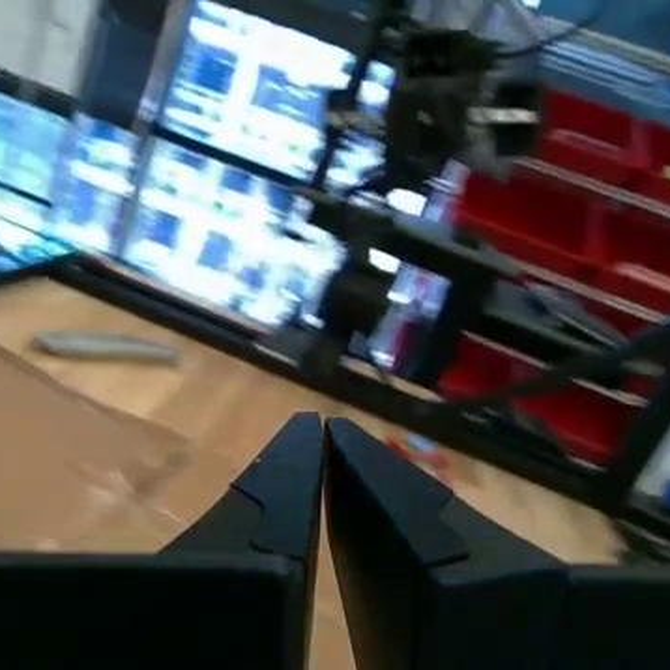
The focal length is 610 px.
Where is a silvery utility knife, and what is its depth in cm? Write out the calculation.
Position in the image: (68, 345)
Edges: (34, 342), (176, 350)
Size in pixels = sqrt((176 - 34)^2 + (350 - 342)^2) = 142 px
Real size: about 15.1 cm
Distance from the camera = focal length * real size / size in pixels = 610 * 15.1 / 142 = 64.9 cm
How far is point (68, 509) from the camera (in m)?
0.380
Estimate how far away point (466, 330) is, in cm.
114.1
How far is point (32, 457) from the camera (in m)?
0.422
